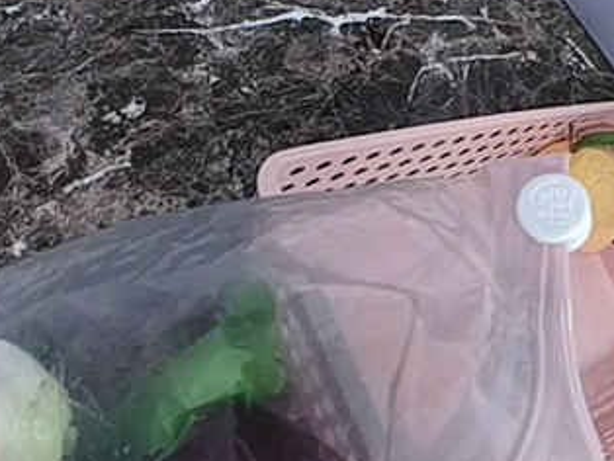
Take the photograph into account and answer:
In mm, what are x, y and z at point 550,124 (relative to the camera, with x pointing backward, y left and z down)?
(-404, -152, -70)

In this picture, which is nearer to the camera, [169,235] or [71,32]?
[169,235]

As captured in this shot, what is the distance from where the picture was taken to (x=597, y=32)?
2.195ft

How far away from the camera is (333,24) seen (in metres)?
0.476

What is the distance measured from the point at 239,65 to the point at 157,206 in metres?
0.119

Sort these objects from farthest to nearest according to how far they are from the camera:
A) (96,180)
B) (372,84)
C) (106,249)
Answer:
(372,84) → (96,180) → (106,249)

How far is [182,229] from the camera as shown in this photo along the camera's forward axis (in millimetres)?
324

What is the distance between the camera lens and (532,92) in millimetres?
529

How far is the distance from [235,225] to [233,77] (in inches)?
5.47

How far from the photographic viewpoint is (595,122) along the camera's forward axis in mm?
435

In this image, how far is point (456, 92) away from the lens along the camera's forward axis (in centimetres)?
49.2

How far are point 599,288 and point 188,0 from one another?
355mm

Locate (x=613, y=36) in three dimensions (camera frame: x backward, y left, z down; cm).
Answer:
(-65.7, -32.4, -22.0)

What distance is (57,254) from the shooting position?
31.7 centimetres

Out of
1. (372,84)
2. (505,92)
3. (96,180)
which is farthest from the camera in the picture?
(505,92)

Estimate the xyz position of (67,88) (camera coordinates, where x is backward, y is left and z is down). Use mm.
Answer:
(-378, 142, -86)

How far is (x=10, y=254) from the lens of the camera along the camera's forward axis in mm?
325

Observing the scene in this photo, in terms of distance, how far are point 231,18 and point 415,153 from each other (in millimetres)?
173

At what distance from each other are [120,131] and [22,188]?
0.066 metres

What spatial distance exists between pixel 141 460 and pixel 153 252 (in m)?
0.099

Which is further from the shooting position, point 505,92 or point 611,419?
point 505,92

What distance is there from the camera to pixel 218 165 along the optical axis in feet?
1.285

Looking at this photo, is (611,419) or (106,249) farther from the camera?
(611,419)
